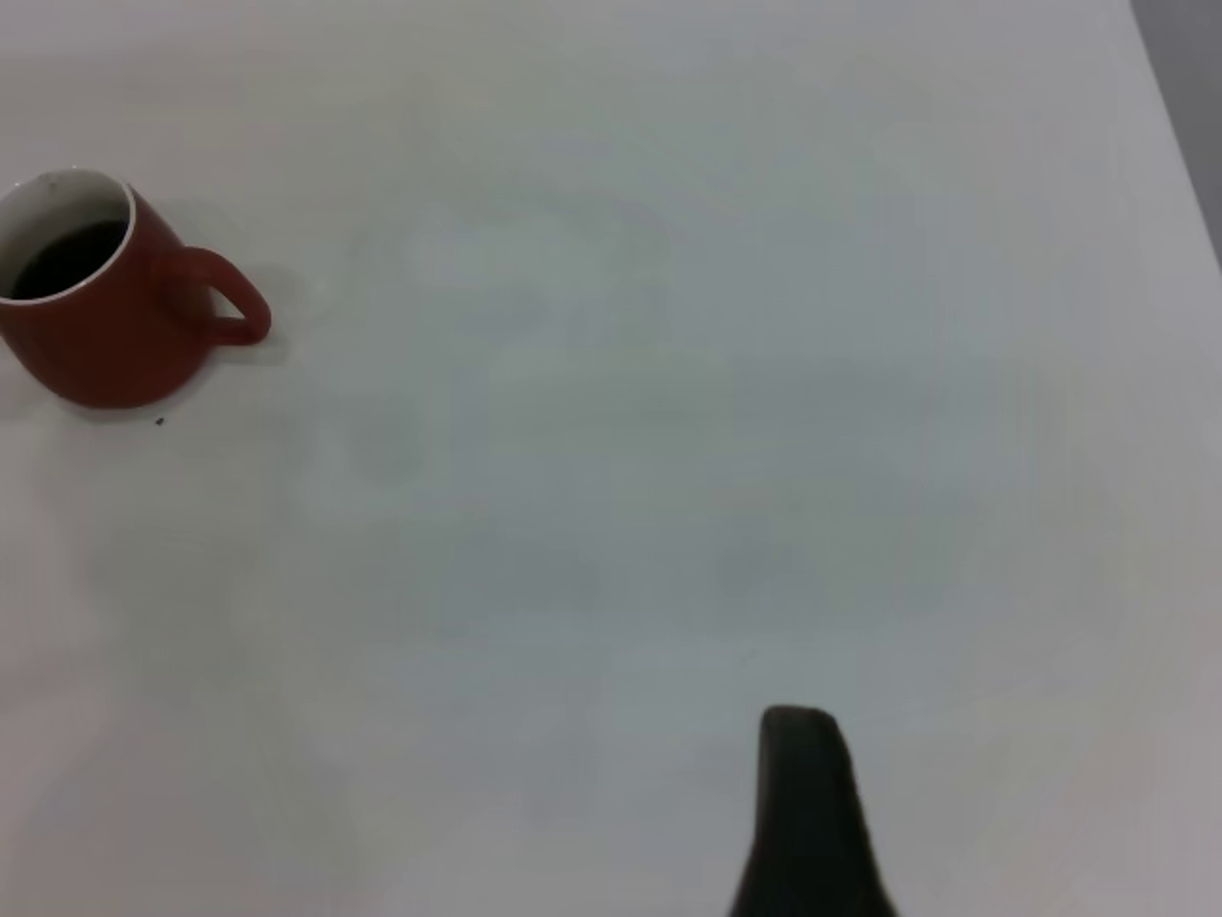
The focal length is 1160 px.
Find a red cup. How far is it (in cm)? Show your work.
Pixel: (105, 323)
Opposite edges: (43, 385), (165, 224)
Span in the image = √((165 - 43)² + (385 - 224)²) = 202 px
True span ≈ 10.0 cm
Distance = focal length × true span / span in the image = 1160 × 10.0 / 202 = 57.4 cm
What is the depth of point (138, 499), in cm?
56.0
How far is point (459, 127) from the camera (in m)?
0.68
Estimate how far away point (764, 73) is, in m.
0.69
